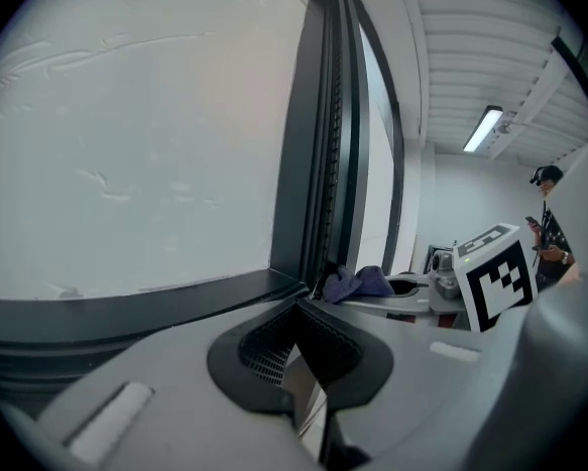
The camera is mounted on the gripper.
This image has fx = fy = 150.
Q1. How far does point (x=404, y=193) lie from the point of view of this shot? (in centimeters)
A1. 200.0

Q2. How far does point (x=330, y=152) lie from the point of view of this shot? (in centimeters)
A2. 17.0

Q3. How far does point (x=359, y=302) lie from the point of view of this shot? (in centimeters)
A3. 13.9

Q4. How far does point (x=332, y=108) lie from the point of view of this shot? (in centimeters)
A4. 16.2

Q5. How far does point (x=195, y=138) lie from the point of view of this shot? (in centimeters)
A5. 11.4

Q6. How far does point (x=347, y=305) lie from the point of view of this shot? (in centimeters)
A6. 14.3

